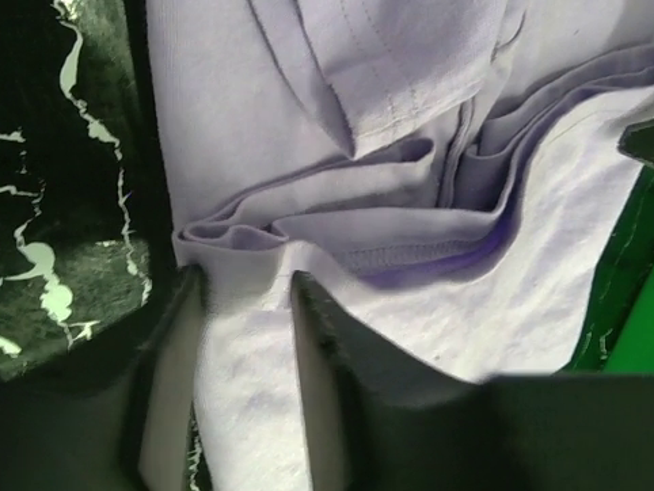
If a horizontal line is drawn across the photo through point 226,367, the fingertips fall above it.
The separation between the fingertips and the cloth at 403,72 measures 0.071 m.
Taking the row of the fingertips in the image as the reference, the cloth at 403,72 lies above it.
